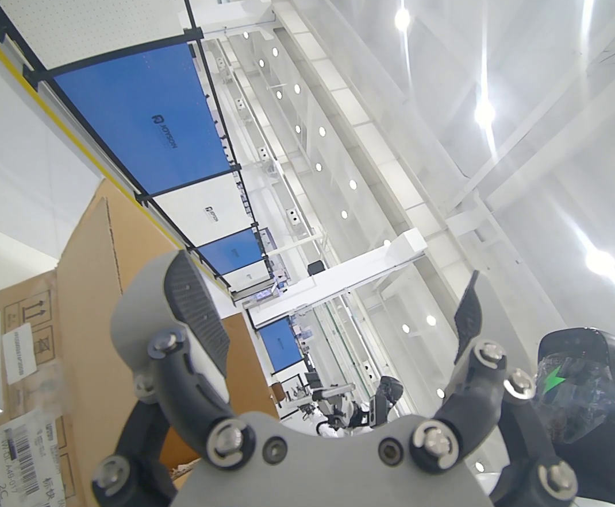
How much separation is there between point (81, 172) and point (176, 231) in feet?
5.610

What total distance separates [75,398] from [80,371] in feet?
0.081

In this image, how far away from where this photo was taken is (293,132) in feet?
29.673

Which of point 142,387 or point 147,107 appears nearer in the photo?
point 142,387

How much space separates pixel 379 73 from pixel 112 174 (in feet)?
18.676

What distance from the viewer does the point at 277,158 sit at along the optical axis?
8828mm

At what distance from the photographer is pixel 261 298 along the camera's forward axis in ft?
21.630

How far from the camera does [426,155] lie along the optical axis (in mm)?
5640

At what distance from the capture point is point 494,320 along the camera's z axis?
3.44 inches

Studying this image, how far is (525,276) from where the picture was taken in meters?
4.506

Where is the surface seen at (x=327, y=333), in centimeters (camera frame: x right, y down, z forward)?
(61.3, 237.1, 803.2)

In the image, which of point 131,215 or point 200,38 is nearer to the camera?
point 131,215

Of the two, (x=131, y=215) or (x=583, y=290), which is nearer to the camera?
(x=131, y=215)

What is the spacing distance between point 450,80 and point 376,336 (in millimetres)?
6453

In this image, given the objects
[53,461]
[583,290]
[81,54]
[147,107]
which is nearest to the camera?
[53,461]

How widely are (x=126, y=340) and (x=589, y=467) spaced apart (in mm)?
588

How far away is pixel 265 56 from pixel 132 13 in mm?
8587

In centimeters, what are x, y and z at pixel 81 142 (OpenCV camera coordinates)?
(-185.2, -91.1, 231.3)

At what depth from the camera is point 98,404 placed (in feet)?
0.675

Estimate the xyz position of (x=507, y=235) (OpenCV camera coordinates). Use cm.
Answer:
(369.6, -33.6, 472.4)

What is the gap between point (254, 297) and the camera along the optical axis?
6.500 m

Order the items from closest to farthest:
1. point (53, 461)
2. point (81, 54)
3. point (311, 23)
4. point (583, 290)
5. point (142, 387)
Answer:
point (142, 387), point (53, 461), point (81, 54), point (583, 290), point (311, 23)

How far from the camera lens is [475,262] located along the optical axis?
5340mm
